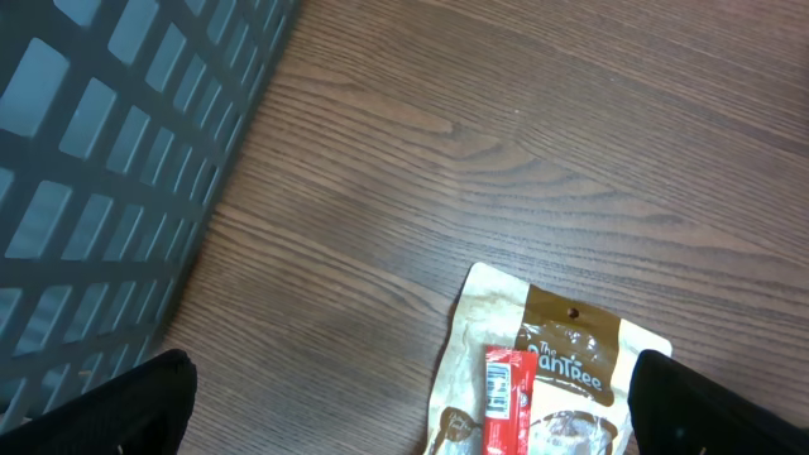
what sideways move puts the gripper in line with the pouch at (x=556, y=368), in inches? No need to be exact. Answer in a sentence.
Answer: Compared with the fingertips, the pouch at (x=556, y=368) sits off to the side by 4 in to the right.
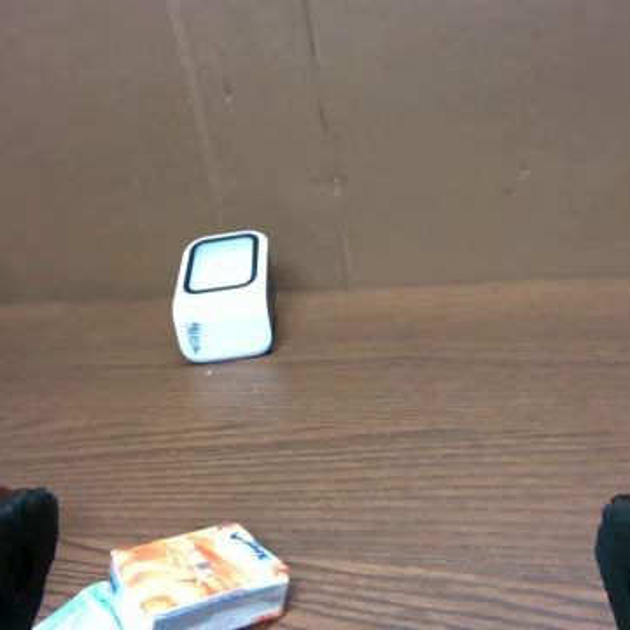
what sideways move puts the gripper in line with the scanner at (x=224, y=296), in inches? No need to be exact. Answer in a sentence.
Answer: Compared with the fingertips, the scanner at (x=224, y=296) sits off to the side by 4 in to the left.
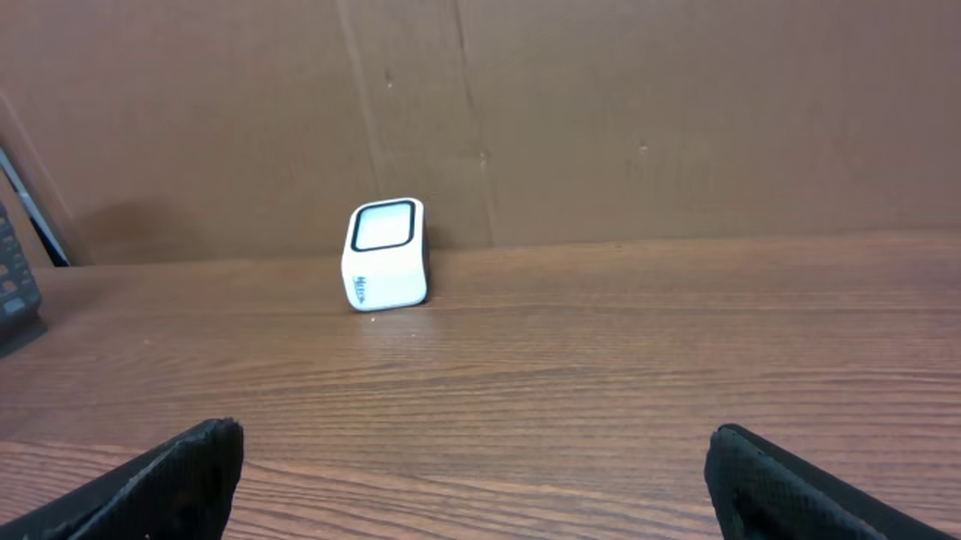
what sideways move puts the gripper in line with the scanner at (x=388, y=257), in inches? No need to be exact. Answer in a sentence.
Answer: Compared with the fingertips, the scanner at (x=388, y=257) sits off to the side by 4 in to the left.
